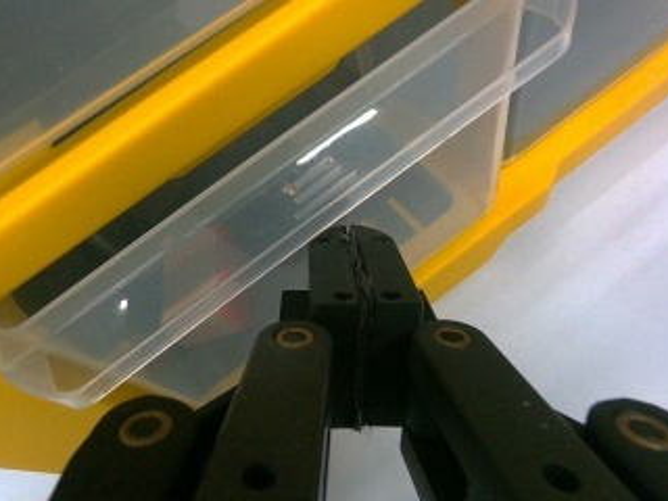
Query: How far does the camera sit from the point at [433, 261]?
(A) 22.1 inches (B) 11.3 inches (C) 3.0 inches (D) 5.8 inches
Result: D
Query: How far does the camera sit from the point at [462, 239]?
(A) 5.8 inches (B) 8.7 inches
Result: A
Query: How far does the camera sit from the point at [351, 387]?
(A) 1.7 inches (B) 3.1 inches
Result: B
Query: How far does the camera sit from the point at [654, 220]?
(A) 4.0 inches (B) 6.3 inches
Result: B
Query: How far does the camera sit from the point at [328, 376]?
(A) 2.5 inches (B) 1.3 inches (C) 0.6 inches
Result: A
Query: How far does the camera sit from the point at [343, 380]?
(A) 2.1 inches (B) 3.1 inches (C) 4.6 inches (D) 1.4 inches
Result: B
